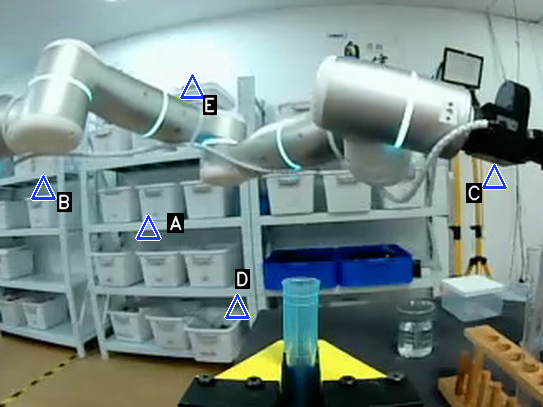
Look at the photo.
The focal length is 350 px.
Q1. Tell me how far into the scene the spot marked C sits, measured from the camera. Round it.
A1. approx. 2.3 m

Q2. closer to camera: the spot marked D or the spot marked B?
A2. the spot marked D

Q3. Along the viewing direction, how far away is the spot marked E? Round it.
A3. approx. 2.1 m

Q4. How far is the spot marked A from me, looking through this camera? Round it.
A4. approx. 2.1 m

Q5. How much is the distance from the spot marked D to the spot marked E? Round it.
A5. approx. 1.4 m

